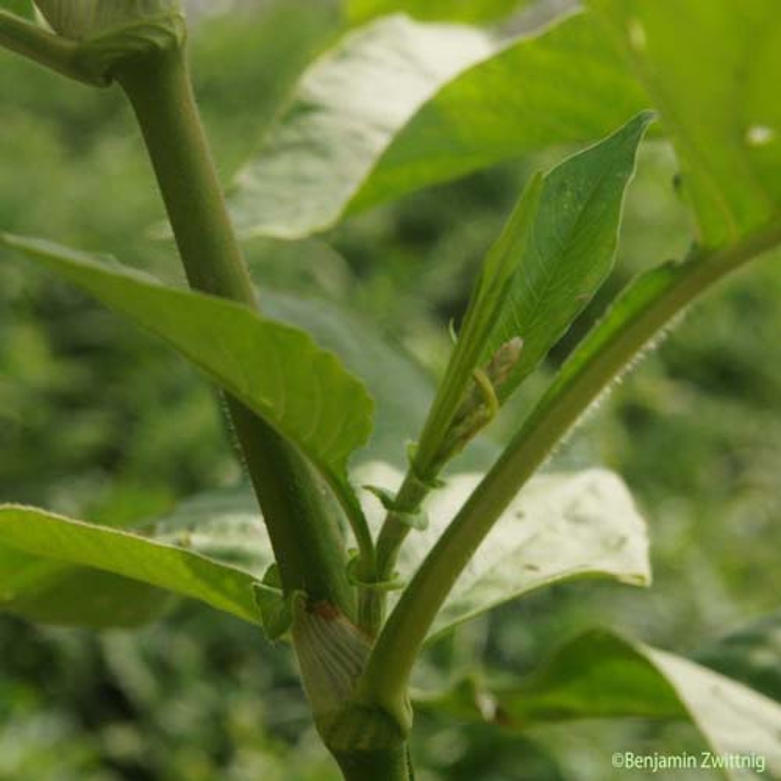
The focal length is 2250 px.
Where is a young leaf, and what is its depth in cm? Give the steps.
Location: (425, 114)
Edge pixels: (238, 177), (619, 55)
Apparent size = √((619 - 238)² + (177 - 55)²) = 400 px
Physical size ≈ 6.8 cm
Depth = focal length · physical size / apparent size = 2250 · 6.8 / 400 = 38.2 cm
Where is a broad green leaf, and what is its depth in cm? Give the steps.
Location: (502, 561)
Edge pixels: (155, 533), (647, 542)
Apparent size = √((647 - 155)² + (542 - 533)²) = 492 px
Physical size ≈ 8.0 cm
Depth = focal length · physical size / apparent size = 2250 · 8.0 / 492 = 36.6 cm
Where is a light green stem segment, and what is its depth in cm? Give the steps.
Location: (231, 277)
Edge pixels: (147, 57), (349, 614)
Apparent size = √((349 - 147)² + (614 - 57)²) = 592 px
Physical size ≈ 8.2 cm
Depth = focal length · physical size / apparent size = 2250 · 8.2 / 592 = 31.2 cm
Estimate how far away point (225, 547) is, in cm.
36.3
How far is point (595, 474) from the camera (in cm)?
39.5
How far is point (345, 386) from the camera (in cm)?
29.6
